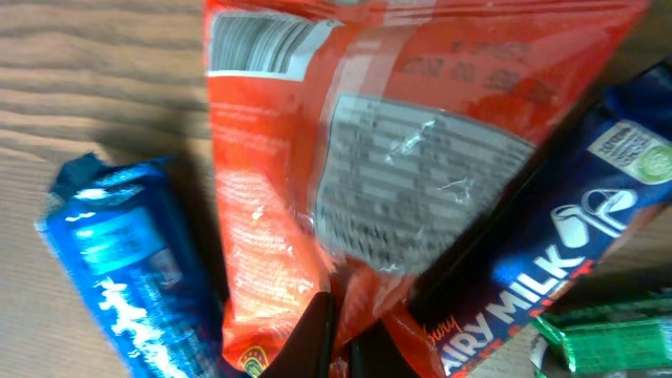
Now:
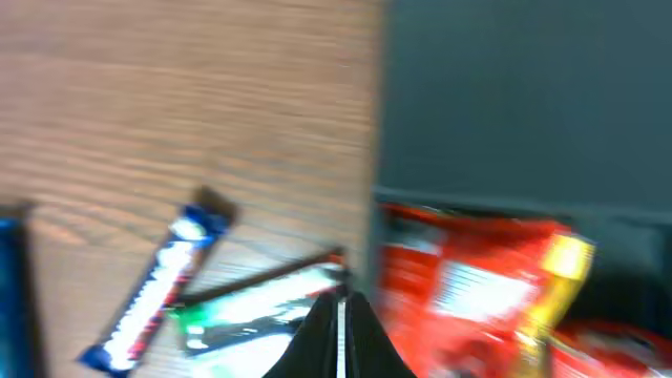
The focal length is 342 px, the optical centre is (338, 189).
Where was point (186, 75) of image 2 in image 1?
out of view
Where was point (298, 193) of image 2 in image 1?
out of view
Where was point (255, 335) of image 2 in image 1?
out of view
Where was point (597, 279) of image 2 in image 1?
out of view
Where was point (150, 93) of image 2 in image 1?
out of view
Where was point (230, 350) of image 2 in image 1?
out of view
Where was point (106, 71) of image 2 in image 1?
out of view
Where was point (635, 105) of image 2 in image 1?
out of view
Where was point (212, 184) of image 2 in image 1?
out of view
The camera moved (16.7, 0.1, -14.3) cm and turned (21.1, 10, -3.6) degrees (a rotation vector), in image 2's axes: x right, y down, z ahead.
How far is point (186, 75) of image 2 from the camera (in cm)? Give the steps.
Match in image 1: out of view, so can't triangulate
Depth ~ 25.5 cm
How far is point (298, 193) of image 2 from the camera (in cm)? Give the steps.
Match in image 1: out of view, so can't triangulate
Depth ~ 24.8 cm
